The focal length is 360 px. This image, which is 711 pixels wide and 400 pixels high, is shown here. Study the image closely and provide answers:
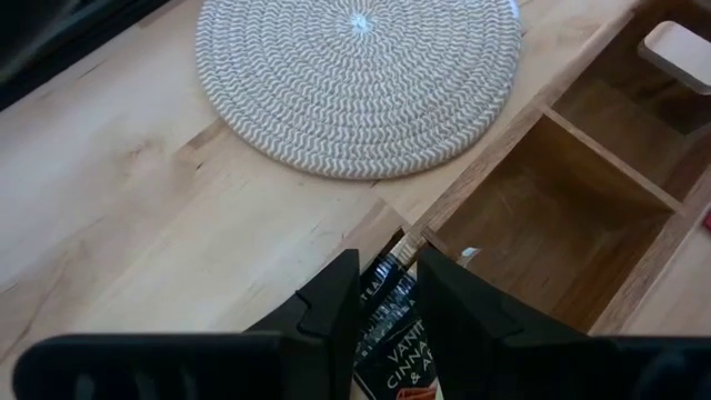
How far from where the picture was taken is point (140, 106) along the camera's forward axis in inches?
8.25

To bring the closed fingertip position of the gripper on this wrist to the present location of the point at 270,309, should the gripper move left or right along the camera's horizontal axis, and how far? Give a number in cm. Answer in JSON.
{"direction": "left", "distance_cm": 5.2}

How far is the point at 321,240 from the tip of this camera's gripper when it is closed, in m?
0.081

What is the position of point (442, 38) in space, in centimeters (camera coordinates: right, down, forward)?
(5.1, -9.9, 21.6)

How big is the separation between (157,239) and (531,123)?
0.188m

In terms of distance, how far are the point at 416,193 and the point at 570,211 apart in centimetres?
7.9

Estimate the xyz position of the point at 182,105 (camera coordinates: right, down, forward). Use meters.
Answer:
(-0.103, -0.058, 0.210)

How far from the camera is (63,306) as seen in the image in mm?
175

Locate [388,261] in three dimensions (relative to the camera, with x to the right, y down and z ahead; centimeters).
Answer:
(1.0, 1.9, 11.8)

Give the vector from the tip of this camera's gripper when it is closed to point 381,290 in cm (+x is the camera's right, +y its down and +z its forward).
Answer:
(-0.3, 0.9, 0.4)

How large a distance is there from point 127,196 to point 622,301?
23.3 cm

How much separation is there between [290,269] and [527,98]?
165mm

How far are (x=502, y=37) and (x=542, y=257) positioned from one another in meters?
0.132

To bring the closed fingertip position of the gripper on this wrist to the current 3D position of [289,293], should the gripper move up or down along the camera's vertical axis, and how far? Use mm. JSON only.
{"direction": "down", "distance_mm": 25}

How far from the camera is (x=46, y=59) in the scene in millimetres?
210

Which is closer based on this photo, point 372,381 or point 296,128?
point 372,381

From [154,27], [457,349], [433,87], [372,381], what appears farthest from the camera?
[154,27]

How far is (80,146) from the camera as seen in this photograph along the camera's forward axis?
20.2cm

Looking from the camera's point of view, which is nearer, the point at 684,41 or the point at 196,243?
the point at 196,243

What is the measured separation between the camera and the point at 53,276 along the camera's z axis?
0.180 metres

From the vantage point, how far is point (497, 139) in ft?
0.493

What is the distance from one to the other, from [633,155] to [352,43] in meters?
0.168

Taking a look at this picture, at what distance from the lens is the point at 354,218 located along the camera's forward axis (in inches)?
7.42

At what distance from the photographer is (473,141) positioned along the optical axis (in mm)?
195

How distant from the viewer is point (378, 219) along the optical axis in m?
0.188

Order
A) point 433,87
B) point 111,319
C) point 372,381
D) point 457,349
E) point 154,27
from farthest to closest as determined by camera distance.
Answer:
1. point 154,27
2. point 433,87
3. point 111,319
4. point 372,381
5. point 457,349

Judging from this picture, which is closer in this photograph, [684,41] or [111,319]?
[111,319]
